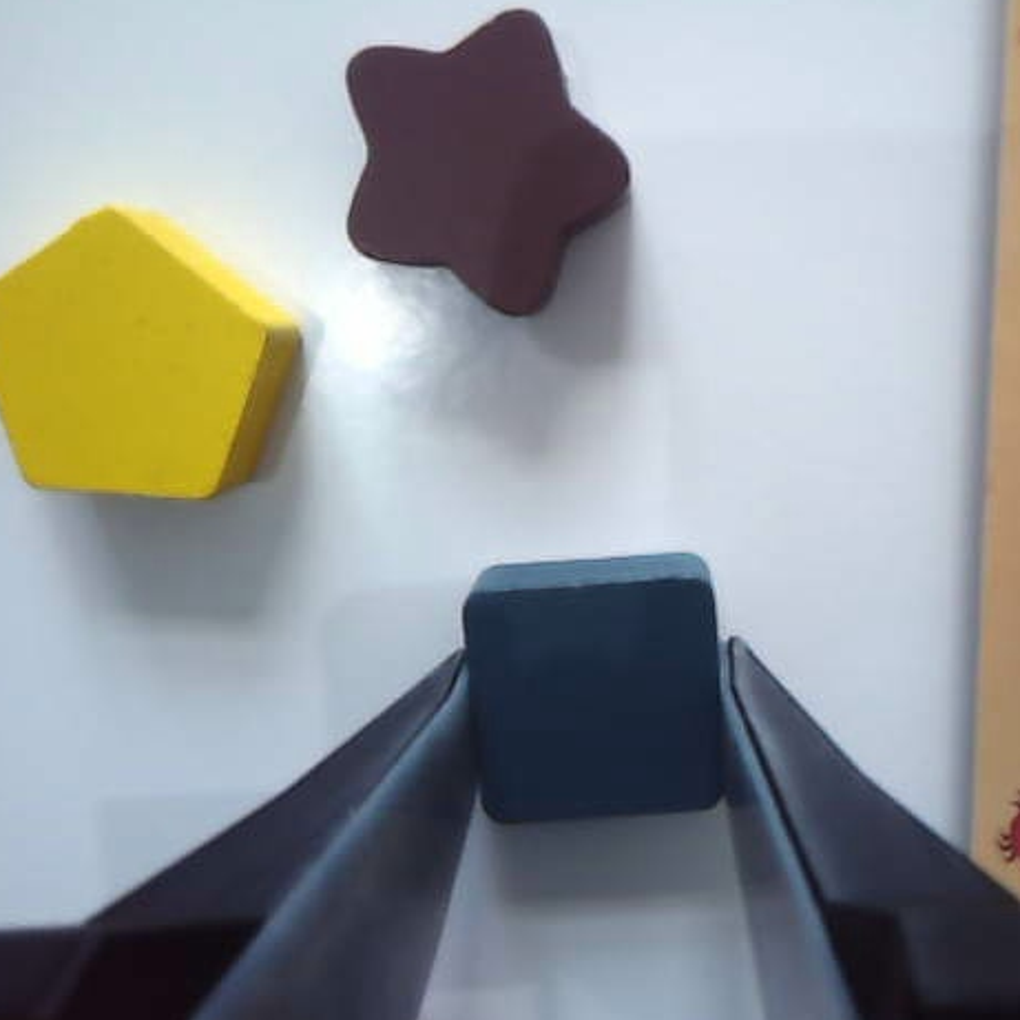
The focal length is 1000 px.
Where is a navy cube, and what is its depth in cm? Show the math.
Location: (594, 653)
Endpoints: (585, 559), (602, 813)
Size in pixels = √((602 − 585)² + (813 − 559)²) = 255 px
Physical size ≈ 3.1 cm
Distance from the camera = focal length × physical size / size in pixels = 1000 × 3.1 / 255 = 12.2 cm
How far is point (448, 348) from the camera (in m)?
0.139
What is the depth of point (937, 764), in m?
0.151
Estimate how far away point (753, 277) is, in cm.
13.7
